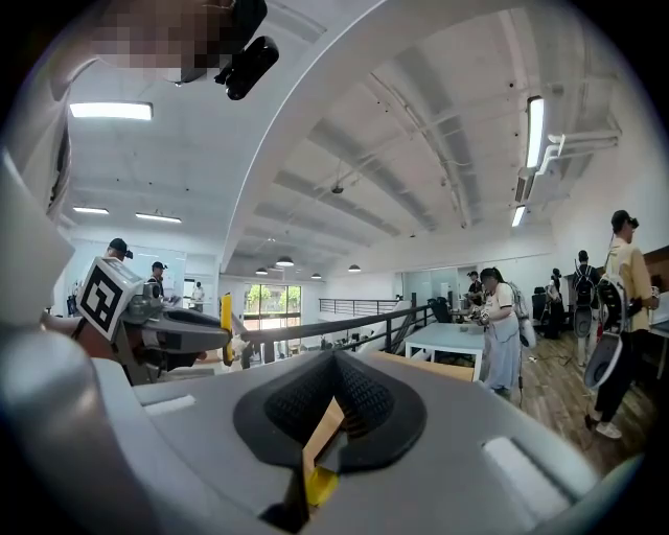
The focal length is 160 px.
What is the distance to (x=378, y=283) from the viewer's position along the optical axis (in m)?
6.84

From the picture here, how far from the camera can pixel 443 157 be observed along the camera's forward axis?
2.04 meters

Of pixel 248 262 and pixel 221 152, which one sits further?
pixel 248 262

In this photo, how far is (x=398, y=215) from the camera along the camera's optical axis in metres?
4.71

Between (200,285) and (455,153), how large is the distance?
8.72 metres

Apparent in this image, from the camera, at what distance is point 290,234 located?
584.7cm

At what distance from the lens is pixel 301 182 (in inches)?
131.95

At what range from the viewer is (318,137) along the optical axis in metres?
2.08

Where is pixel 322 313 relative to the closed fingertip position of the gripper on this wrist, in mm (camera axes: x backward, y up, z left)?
(-7668, -2167, 606)

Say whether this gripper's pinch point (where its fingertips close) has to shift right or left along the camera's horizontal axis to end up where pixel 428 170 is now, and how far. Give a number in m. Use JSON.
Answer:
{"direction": "right", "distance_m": 1.883}

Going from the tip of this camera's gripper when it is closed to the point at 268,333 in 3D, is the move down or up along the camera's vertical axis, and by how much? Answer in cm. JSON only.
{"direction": "down", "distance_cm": 35.3}

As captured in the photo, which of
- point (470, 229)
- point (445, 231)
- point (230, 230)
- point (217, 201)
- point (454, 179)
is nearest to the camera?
point (230, 230)

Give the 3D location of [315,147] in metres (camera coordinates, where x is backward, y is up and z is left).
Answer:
(-2.366, 2.151, 0.343)

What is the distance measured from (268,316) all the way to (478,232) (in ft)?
30.04

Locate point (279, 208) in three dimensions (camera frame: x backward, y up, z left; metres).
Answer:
(-4.315, 1.801, 1.609)

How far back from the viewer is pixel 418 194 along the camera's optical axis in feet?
11.43

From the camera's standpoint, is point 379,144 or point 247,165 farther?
point 247,165

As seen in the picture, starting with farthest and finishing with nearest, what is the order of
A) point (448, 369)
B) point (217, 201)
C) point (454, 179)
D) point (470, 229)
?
point (470, 229) → point (217, 201) → point (454, 179) → point (448, 369)

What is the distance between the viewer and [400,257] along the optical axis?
6181 mm

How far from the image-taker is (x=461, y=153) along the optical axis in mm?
1898

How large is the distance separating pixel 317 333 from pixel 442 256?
5.76m

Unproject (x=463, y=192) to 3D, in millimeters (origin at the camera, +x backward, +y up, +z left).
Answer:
(-2782, 1750, -2917)

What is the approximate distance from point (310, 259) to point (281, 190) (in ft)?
14.41

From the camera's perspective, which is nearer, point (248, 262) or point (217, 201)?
point (217, 201)

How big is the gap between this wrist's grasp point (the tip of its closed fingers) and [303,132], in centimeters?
110.3

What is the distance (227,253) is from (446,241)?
6.88 metres

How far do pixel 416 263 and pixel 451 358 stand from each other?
4116mm
